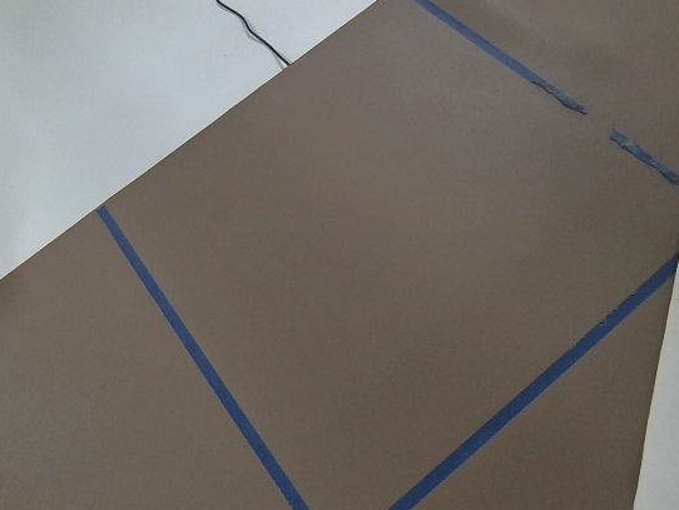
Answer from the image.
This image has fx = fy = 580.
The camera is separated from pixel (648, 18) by 56.1 centimetres.
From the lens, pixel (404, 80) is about 58.1 centimetres away.
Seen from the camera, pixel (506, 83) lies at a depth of 55.8 centimetres.
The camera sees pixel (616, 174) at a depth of 49.9 centimetres.
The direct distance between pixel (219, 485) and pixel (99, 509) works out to 10.0 centimetres.
